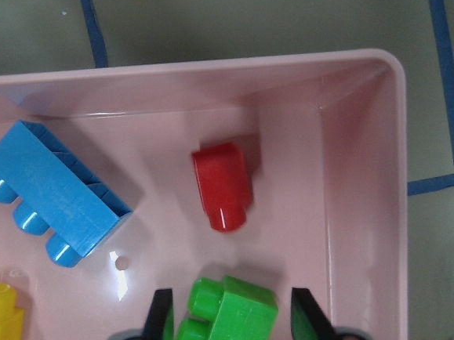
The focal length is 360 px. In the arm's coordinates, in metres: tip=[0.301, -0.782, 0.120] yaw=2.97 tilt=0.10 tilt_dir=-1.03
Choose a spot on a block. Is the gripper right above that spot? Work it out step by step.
Block: pixel (237, 310)
Where the gripper would land: (231, 252)
Gap right in the picture ≈ 0.003 m
Gap up in the picture ≈ -0.032 m
Picture right, in the arm's axes = (cos(yaw), sin(yaw)) = (cos(2.97), sin(2.97)) = (-0.985, 0.171)
Picture up, in the arm's axes = (-sin(yaw), cos(yaw)) = (-0.171, -0.985)
Move = gap right · picture right + gap up · picture up = 0.003 · (-0.985, 0.171) + (-0.032) · (-0.171, -0.985) = (0.003, 0.032) m
New position = tip + move = (0.301, -0.782) + (0.003, 0.032) = (0.304, -0.750) m
Length of the move = √(0.003² + 0.032²) = 0.032 m
Lined up (within 0.02 m)? 0.032 ≥ 0.02, so no
